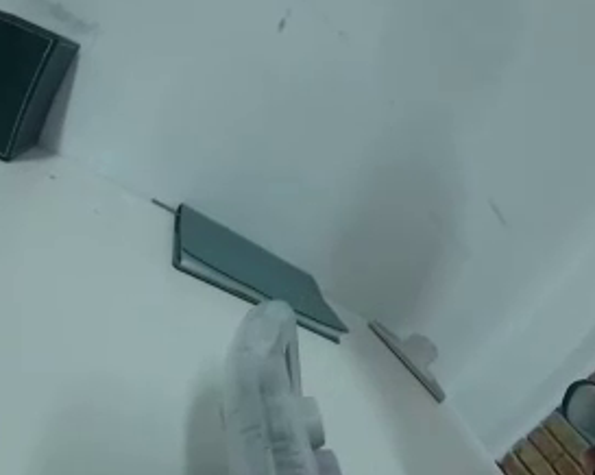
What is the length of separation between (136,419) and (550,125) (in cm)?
78.8

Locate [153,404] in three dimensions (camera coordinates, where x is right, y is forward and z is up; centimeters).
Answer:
(-7.9, 15.3, -8.6)

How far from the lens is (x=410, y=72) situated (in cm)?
46.7

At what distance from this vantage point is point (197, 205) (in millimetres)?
451

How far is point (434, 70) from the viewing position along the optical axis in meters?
0.475

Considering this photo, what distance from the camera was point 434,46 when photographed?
18.15 inches

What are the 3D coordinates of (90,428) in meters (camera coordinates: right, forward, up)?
(-0.096, 0.117, -0.080)

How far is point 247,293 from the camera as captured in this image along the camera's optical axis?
0.340 metres

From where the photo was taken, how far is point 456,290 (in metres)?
0.664

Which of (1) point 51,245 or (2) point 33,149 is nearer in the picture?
(1) point 51,245

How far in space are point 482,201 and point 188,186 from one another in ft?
1.672

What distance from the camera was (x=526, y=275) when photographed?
2.374ft

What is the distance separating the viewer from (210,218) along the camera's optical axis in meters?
0.457

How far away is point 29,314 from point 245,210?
0.337 m

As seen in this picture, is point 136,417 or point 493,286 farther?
point 493,286

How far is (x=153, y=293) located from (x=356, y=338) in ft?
1.053

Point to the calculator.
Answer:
[262,419]

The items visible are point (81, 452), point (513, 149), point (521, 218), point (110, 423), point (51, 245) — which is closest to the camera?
point (81, 452)
